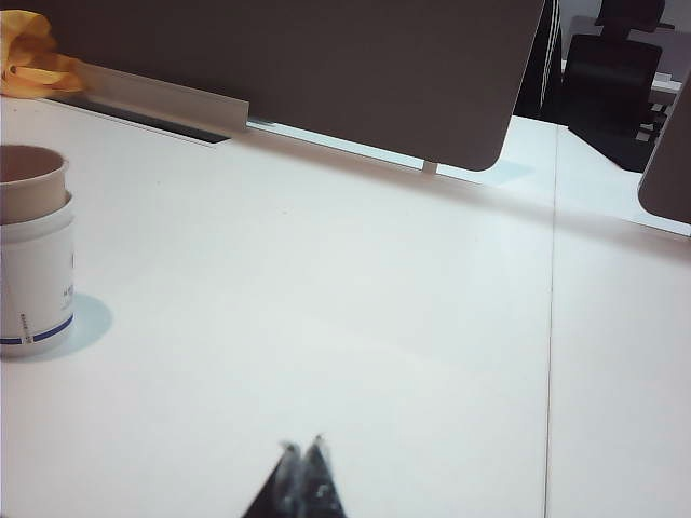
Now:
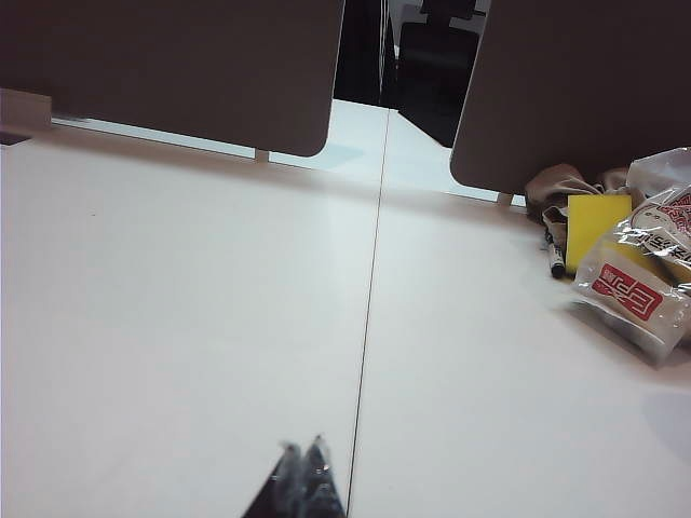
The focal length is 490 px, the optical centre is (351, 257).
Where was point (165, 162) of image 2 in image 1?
[342, 168]
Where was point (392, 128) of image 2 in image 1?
[563, 146]
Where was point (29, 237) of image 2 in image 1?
[234, 228]
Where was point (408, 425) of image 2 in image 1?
[604, 476]
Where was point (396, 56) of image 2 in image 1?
[562, 69]
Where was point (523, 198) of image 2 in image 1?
out of view
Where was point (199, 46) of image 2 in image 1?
[386, 59]
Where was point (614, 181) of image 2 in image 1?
out of view
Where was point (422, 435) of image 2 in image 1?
[621, 490]
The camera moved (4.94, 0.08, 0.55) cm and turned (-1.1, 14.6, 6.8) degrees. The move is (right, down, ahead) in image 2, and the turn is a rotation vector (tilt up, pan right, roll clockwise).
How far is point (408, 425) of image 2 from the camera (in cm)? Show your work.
Match in image 1: (604, 476)
Lens distortion: small
Without the rotation = (604, 476) rotated by (1.1, -14.6, -6.8) degrees = (481, 424)
Disparity in x = 481 - 408 = 73 px
Pixels from centre = 481 - 351 = 130 px
Depth = (focal length * move right - pixels from centre * move ahead) / disparity = (490 * 4.94 - 130 * 0.55) / 73 = (2420.6 - 71.5) / 73 = 2349.1 / 73 = 32.2 cm
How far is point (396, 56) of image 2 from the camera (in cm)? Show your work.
Match in image 1: (562, 69)
Lens distortion: small
Without the rotation = (562, 69) rotated by (1.1, -14.6, -6.8) degrees = (405, 56)
Disparity in x = 405 - 396 = 9 px, too small to triangulate
Estimated depth ≈ 284.2 cm
